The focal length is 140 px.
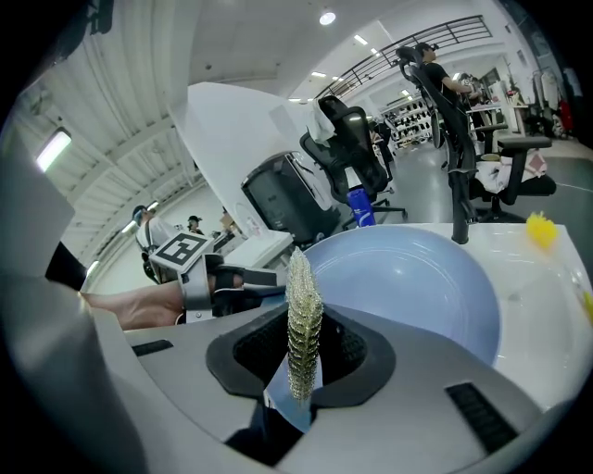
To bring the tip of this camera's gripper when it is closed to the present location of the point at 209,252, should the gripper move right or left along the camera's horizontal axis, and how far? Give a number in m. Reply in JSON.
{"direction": "left", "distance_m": 0.112}

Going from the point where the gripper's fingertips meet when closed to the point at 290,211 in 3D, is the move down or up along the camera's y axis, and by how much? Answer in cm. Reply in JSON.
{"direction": "up", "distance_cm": 29.2}

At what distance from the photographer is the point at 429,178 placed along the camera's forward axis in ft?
4.81

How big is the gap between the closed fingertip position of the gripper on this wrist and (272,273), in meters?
0.08

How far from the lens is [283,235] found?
87.2cm

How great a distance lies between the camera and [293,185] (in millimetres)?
1327

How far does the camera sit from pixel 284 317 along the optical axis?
0.09 metres

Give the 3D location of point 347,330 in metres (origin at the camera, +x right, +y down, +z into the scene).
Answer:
(0.024, 0.052, 0.066)

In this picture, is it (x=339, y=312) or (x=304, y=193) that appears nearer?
(x=339, y=312)

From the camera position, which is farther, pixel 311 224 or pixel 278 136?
pixel 278 136

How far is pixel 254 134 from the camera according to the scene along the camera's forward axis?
1625 mm

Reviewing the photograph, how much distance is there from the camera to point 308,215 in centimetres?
143.0

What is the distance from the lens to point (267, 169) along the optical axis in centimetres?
118.6

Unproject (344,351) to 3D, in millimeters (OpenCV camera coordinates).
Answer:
(24, 68, 67)

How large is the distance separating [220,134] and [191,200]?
2.71 metres

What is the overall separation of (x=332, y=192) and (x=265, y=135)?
1426mm

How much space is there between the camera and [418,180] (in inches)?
62.31

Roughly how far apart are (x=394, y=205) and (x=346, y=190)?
2.479 feet

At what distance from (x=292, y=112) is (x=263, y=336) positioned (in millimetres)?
2633

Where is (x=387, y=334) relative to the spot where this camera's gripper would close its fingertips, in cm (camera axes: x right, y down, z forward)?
(5.1, -0.2, -4.9)

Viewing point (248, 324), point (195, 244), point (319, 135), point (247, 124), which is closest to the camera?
point (248, 324)

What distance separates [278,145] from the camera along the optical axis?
1.85m

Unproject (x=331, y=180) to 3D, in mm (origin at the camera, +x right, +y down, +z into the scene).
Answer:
(238, -476, 1151)

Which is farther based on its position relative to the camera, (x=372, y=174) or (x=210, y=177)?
(x=210, y=177)

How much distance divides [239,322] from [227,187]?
1672mm

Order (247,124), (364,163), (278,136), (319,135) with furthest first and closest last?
1. (278,136)
2. (247,124)
3. (364,163)
4. (319,135)

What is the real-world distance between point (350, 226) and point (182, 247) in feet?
5.05
